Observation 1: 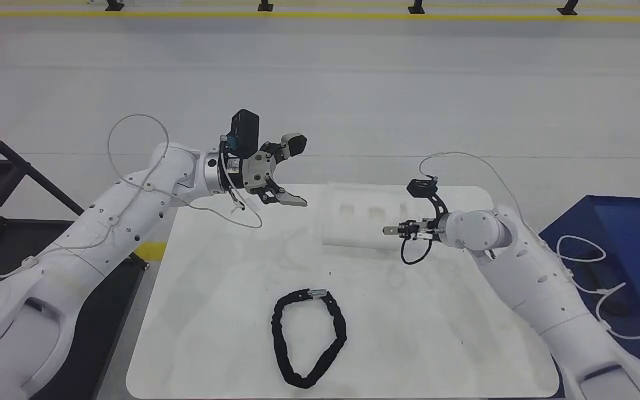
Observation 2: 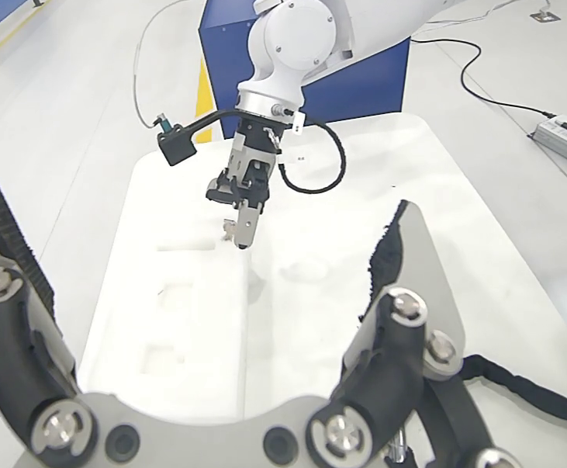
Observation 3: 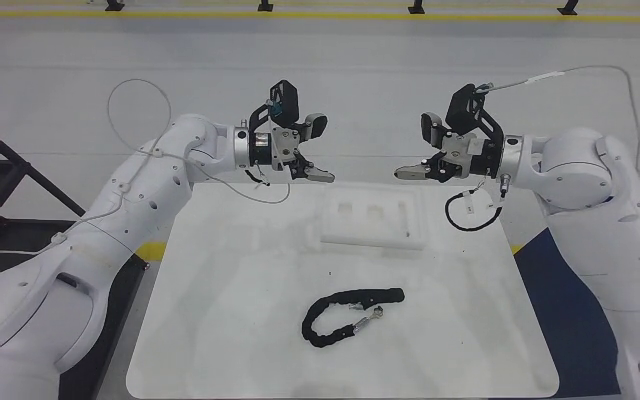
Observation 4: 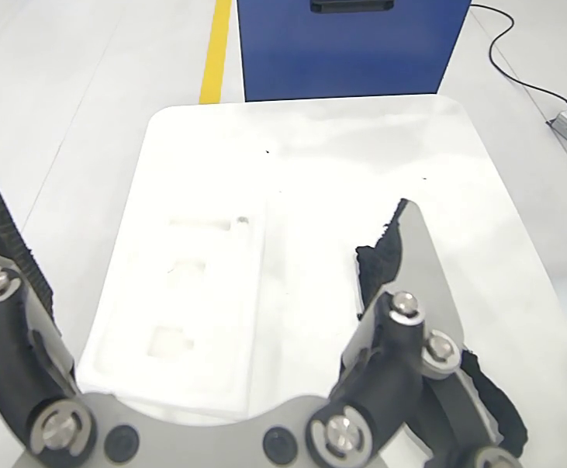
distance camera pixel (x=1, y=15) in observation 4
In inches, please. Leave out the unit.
84.9
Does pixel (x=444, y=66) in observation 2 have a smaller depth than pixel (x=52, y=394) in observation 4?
No
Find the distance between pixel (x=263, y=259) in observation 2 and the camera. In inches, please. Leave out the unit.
23.0
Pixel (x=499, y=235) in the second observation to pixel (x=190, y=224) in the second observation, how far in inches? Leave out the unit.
17.6
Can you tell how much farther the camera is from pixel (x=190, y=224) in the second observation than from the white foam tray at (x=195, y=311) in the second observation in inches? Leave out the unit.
4.0
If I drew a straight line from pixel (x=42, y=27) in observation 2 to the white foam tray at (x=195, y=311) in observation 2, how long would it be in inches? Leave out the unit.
181.0
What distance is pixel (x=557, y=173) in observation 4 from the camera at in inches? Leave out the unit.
57.2
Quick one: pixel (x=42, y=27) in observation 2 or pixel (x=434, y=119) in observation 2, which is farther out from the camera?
pixel (x=42, y=27) in observation 2
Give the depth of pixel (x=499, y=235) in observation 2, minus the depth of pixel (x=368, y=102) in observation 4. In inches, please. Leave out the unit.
-6.1
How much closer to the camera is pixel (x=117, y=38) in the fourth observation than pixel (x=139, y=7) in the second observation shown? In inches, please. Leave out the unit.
57.3
